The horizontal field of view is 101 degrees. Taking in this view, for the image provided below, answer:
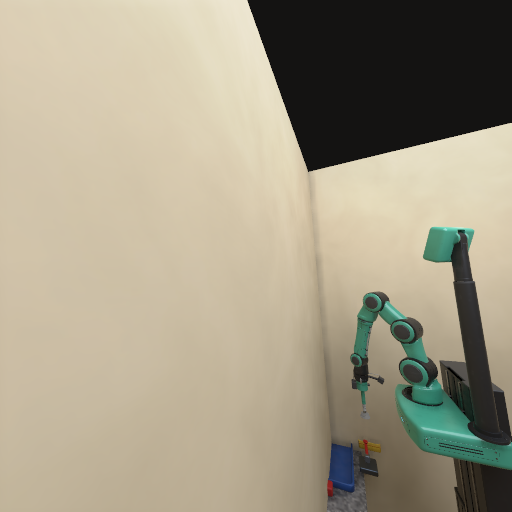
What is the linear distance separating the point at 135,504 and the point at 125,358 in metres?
0.12

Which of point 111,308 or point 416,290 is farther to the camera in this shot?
point 416,290

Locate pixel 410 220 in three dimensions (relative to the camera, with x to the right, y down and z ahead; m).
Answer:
(0.943, -0.217, 1.277)

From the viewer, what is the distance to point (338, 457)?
4.072 feet

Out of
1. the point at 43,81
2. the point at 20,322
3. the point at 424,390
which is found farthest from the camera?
the point at 424,390

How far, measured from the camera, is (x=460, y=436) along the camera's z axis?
0.65 m

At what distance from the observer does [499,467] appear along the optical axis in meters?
0.61

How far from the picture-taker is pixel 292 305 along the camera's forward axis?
2.394ft

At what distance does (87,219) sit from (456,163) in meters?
1.74

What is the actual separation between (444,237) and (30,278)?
94.3cm

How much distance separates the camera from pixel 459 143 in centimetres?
121.4

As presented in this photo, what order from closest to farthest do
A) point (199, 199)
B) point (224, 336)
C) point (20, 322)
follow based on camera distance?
point (20, 322) < point (199, 199) < point (224, 336)

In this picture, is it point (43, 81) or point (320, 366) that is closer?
point (43, 81)

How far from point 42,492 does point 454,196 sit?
173.5 cm

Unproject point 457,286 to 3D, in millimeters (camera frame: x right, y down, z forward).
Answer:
(667, 101, 692)

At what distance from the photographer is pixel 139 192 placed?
0.20 metres

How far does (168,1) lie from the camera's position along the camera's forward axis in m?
0.27

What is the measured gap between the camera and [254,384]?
39.8 centimetres

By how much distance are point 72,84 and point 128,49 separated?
0.09 meters

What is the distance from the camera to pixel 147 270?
0.20m

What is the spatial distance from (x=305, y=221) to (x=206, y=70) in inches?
36.71

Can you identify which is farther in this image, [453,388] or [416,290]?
[416,290]

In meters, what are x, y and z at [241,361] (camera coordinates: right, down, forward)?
(-0.025, 0.181, 0.360)
